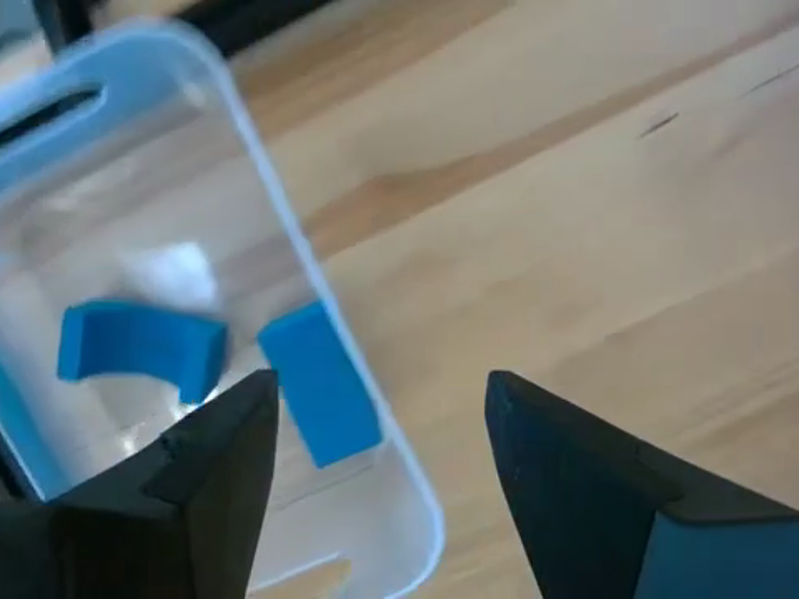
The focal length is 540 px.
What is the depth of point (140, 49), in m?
0.16
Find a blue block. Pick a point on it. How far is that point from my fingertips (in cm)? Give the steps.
Where the fingertips would meet: at (391, 398), depth ~ 11.0 cm
Blue block: at (325, 391), depth ~ 21.8 cm
Forward = object depth - fingertip depth = 21.8 - 11.0 = 10.8 cm
Right of the fingertips ~ -1.7 cm
Down from the fingertips ~ 1.6 cm
Distance = sqrt(forward**2 + right**2 + down**2) = sqrt(10.8**2 + (-1.7)**2 + 1.6**2) = 11.0 cm
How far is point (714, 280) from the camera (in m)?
0.24
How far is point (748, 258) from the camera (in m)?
0.24
